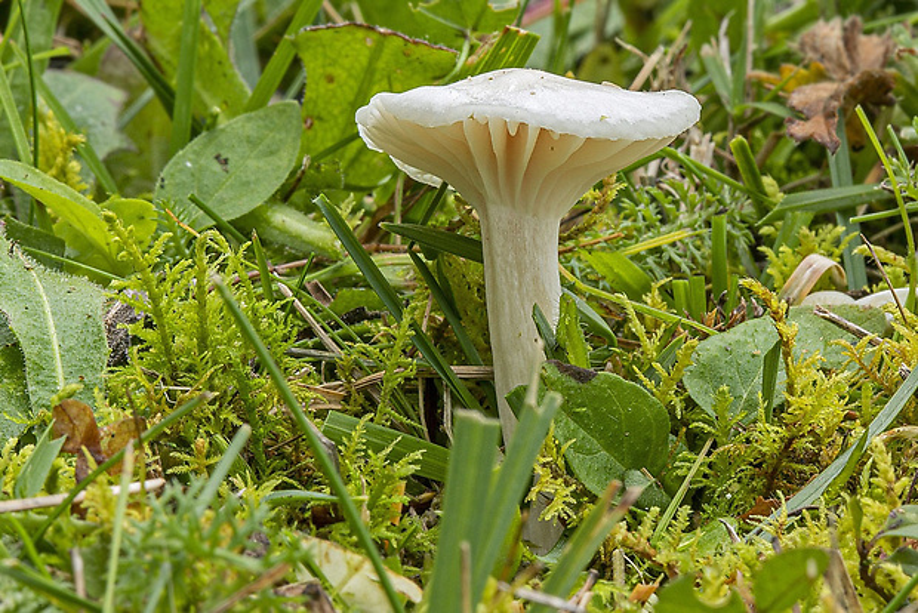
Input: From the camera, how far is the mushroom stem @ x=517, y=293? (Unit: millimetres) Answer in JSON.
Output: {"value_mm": 167}
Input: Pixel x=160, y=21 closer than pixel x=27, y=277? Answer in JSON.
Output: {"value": false}
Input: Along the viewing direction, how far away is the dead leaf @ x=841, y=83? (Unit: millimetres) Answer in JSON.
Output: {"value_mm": 226}
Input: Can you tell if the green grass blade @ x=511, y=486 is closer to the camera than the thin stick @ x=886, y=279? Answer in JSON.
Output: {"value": true}
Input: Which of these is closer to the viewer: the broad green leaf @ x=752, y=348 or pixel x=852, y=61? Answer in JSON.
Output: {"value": "broad green leaf @ x=752, y=348"}
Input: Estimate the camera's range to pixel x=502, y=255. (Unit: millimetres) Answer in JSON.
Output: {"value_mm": 166}
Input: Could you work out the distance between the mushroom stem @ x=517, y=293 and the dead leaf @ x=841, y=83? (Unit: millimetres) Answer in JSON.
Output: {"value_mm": 93}
